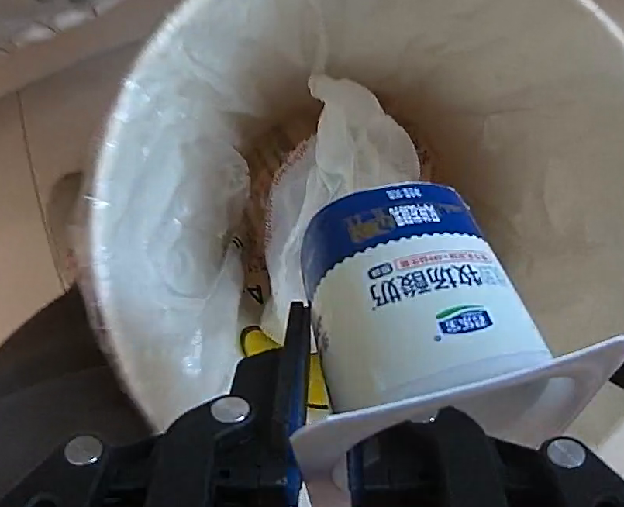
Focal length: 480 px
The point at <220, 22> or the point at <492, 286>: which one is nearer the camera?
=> the point at <492, 286>
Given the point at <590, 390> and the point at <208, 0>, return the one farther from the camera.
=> the point at <208, 0>
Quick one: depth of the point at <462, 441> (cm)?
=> about 7.0 cm
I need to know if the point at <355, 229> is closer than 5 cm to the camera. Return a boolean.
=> false
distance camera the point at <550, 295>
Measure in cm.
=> about 25.7 cm
